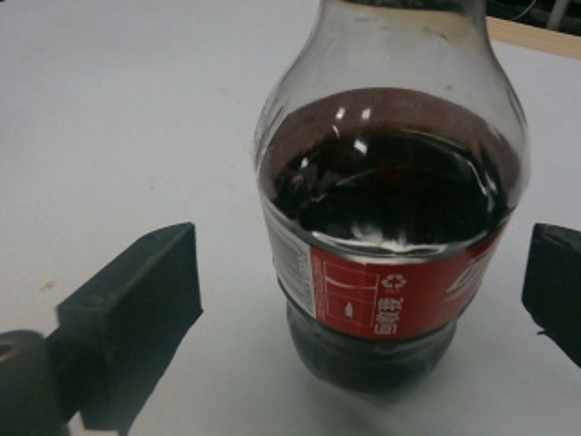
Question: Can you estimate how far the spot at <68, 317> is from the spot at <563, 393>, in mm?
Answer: 167 mm

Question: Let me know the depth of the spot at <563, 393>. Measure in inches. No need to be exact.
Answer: Its depth is about 6 in.

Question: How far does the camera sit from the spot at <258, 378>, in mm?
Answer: That's 161 mm.

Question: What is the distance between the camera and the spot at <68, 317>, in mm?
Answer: 65 mm or so.

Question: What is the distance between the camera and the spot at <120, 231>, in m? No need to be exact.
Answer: Roughly 0.22 m from the viewpoint.

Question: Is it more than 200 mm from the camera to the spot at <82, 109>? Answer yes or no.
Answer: yes

